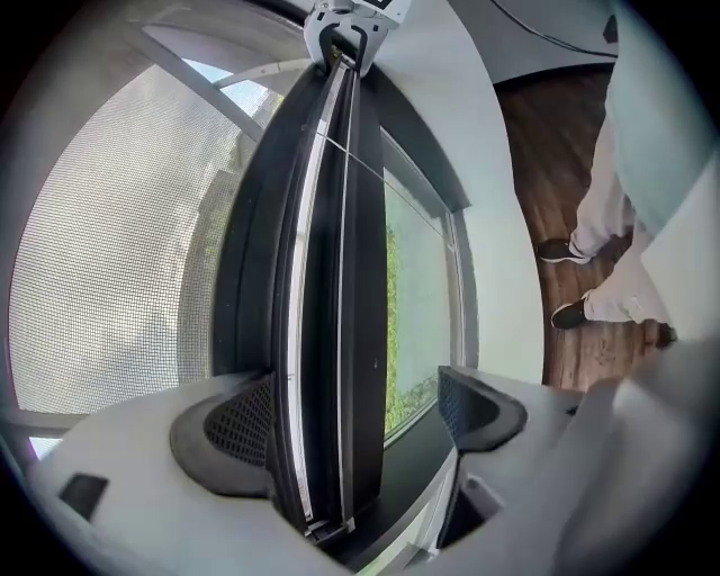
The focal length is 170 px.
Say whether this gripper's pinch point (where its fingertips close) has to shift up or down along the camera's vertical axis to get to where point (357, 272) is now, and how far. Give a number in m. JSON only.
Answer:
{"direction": "up", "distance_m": 0.067}

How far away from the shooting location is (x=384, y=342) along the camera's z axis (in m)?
0.174

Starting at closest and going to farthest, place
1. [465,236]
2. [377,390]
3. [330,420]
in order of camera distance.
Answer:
[330,420]
[377,390]
[465,236]

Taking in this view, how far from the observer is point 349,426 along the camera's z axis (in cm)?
11.5

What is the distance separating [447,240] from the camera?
2.764 ft

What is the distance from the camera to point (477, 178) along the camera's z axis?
60.7cm

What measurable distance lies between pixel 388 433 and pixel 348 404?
0.307m

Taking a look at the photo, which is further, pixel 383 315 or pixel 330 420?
pixel 383 315

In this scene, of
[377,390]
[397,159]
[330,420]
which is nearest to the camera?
[330,420]

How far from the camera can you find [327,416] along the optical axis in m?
0.114

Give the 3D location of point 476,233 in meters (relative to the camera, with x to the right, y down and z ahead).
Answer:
(0.595, -0.284, 0.759)

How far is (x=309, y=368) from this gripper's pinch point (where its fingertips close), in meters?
0.049

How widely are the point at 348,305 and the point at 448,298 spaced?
0.783 m

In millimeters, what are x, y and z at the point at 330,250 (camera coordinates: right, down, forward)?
(-26, -32, 138)

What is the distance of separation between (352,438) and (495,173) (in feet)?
3.294

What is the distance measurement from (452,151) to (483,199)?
375 mm

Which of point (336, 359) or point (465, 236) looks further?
point (465, 236)

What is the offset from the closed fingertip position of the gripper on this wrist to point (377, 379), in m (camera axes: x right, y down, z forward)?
(0.009, 0.039, 0.050)

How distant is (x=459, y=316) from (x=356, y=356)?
0.805 metres

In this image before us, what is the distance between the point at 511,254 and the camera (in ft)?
2.081

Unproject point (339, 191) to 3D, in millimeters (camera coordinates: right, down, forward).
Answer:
(-20, -90, 144)

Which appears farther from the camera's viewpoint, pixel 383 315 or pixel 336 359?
pixel 383 315

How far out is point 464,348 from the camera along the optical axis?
0.737 metres

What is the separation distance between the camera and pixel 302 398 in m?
0.112

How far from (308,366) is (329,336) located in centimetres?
2.8

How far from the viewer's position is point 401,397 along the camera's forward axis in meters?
0.398

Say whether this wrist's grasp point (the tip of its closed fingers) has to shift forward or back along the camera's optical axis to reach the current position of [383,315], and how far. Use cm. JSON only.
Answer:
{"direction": "forward", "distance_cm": 6.5}
